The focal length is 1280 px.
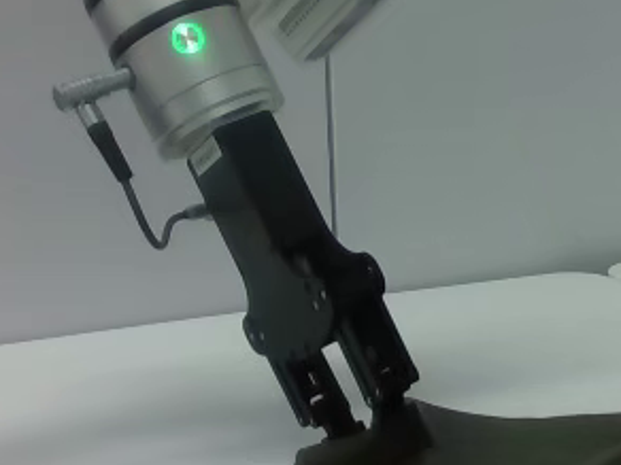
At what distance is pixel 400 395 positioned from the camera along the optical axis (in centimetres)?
55.4

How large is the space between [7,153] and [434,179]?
0.29 metres

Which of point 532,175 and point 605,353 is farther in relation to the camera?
point 532,175

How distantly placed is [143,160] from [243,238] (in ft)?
0.93

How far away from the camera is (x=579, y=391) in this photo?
66.7 cm

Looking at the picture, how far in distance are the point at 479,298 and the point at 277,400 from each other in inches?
9.26

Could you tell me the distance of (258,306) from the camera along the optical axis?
570 millimetres

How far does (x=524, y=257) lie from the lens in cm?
93.7

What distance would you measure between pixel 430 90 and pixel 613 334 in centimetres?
22.3

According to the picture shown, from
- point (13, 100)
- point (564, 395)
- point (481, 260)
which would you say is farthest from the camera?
point (481, 260)

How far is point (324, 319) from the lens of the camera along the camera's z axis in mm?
541

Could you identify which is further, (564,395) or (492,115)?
(492,115)

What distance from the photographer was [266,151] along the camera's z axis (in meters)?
0.54

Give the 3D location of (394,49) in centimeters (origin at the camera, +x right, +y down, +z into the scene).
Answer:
(5.7, -12.4, 87.0)

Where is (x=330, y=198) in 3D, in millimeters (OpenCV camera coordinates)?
(14, -23, 875)

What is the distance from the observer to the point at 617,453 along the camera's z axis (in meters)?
0.54

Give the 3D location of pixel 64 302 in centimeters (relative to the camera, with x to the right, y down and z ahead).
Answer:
(-15.4, 4.4, 82.2)

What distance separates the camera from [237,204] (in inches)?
21.56

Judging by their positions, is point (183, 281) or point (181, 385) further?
point (183, 281)

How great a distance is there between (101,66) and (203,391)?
8.93 inches

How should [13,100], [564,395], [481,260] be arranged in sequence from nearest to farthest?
1. [564,395]
2. [13,100]
3. [481,260]

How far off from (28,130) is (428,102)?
10.61 inches

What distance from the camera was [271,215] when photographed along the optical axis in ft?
1.78
